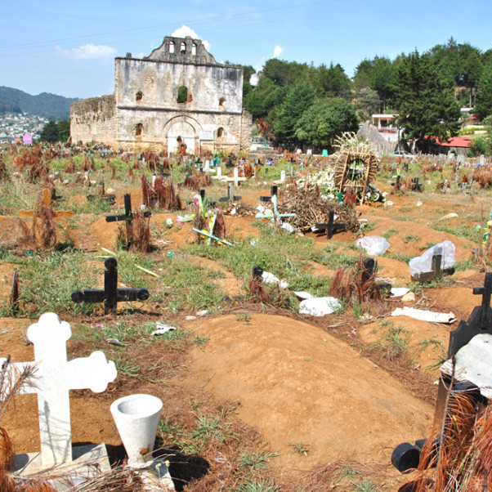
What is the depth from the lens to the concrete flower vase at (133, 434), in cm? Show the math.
Edge pixels: (137, 393), (137, 467)
Real span parallel to the image plane ≈ 36.5 cm
Apparent span = 467 − 393 = 74 px
Focal length ≈ 500 px
Distance = focal length × real span / apparent span = 500 × 36.5 / 74 = 246.6 cm
